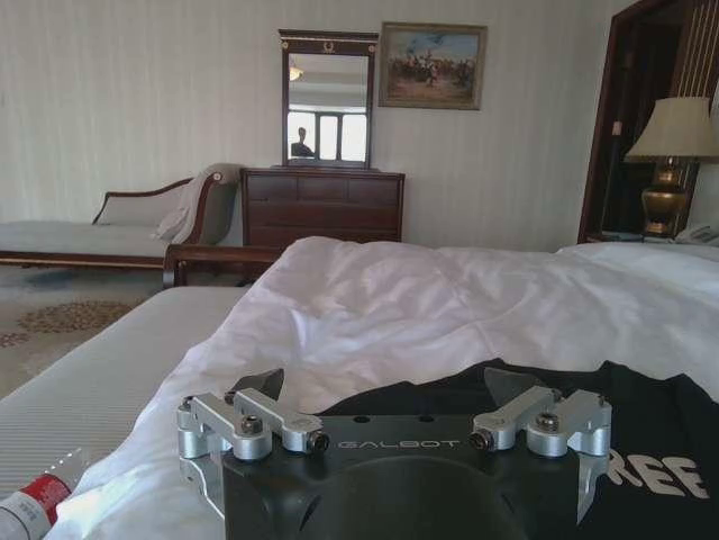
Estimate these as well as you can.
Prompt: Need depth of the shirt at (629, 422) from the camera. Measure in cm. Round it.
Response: 54 centimeters

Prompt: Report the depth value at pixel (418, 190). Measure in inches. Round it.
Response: 144 inches

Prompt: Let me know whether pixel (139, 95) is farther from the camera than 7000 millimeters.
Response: No

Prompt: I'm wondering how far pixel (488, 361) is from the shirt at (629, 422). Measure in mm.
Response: 196 millimeters

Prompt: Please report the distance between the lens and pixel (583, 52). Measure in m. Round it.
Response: 3.43 meters

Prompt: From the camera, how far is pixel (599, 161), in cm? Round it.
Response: 351 centimeters

